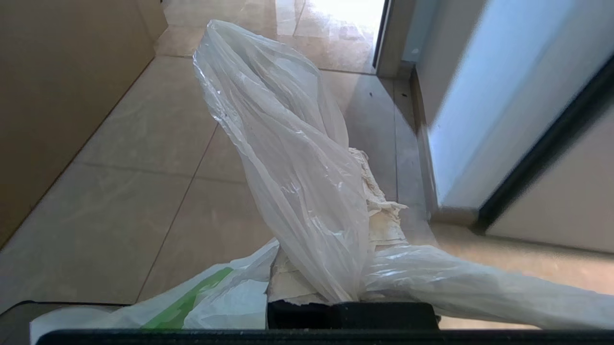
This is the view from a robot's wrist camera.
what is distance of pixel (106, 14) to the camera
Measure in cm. Approximately 103.6 centimeters.
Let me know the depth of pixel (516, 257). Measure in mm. Approximately 796 millimeters.
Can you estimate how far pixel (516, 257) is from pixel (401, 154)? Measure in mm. Approximately 427 millimeters.
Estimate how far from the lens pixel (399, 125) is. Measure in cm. Approximately 109.4 centimeters.
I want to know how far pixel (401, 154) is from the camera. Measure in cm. Approximately 101.3 centimeters.
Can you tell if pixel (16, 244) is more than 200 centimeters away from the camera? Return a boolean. False
